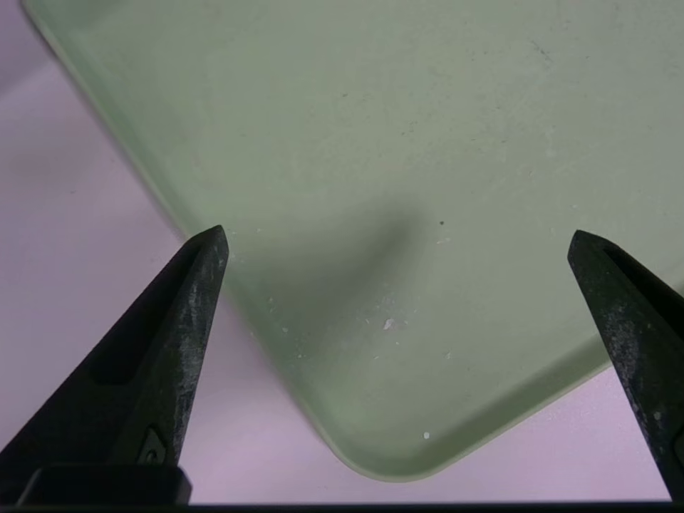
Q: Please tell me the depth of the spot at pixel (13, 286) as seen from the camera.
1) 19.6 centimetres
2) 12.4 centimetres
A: 1
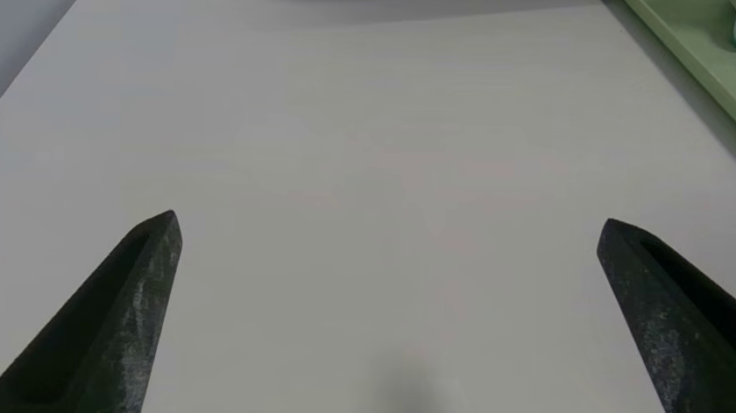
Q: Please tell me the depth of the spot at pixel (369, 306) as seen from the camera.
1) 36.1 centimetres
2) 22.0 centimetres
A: 2
